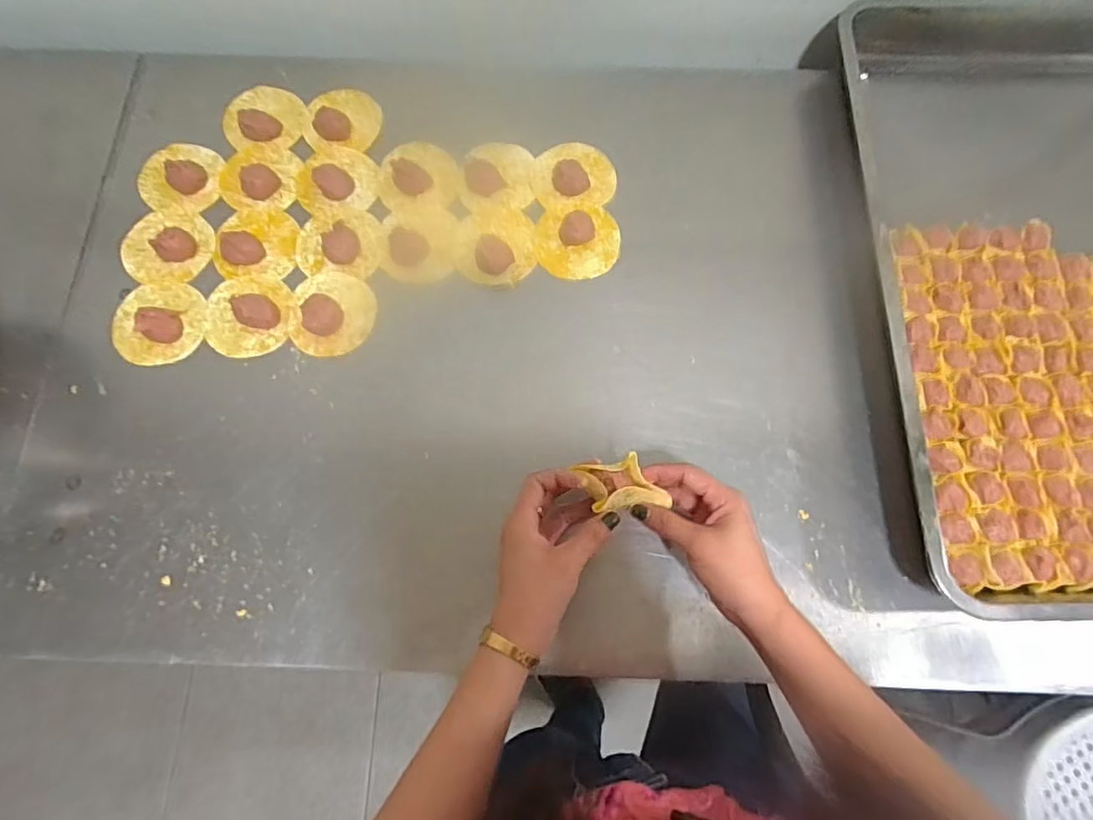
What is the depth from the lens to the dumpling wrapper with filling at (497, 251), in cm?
52.7
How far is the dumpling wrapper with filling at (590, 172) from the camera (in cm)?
54.9
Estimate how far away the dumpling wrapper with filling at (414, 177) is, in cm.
55.3
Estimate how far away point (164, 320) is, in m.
0.498
